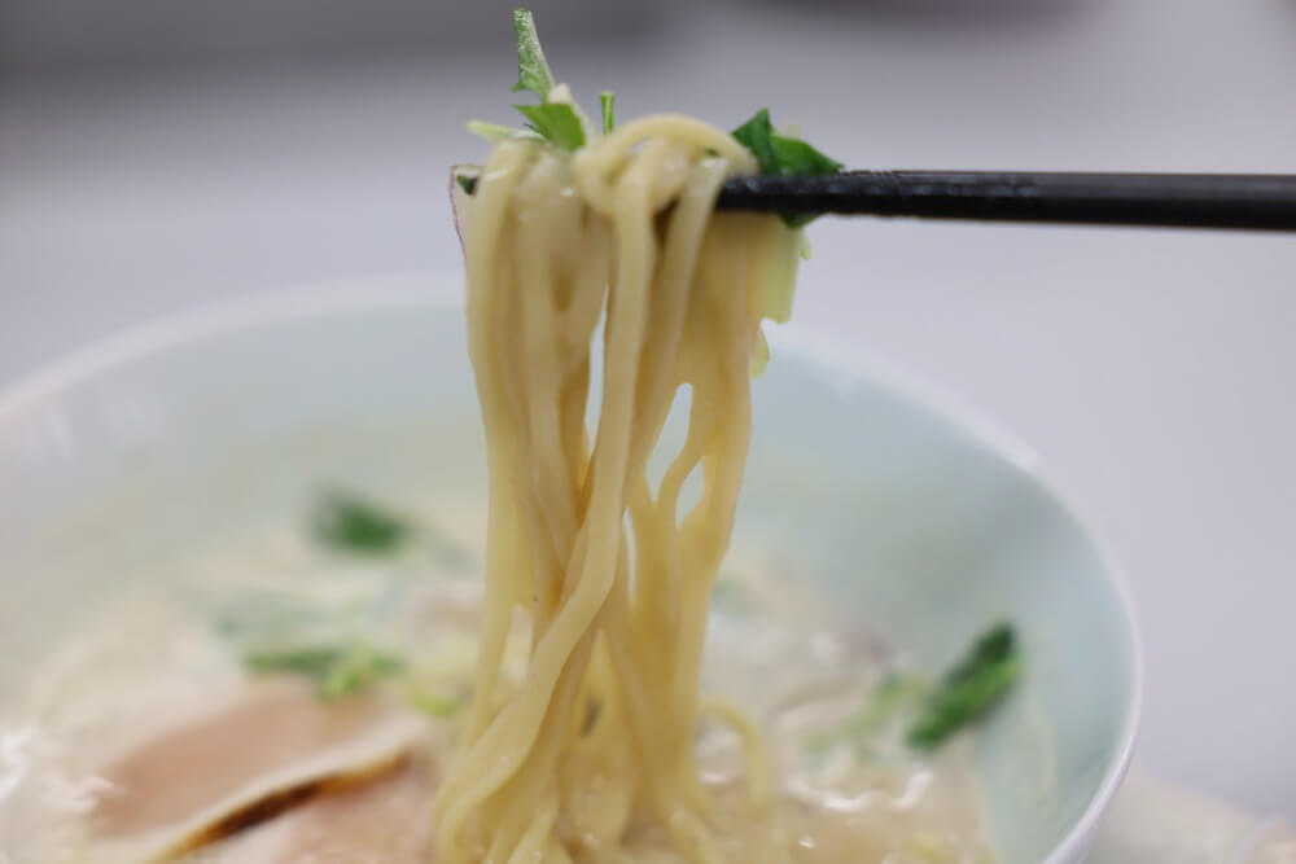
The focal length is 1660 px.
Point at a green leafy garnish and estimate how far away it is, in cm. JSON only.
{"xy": [327, 666], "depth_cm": 25.0}
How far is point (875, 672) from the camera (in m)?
0.252
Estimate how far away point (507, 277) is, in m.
0.190
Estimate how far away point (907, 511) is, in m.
0.260
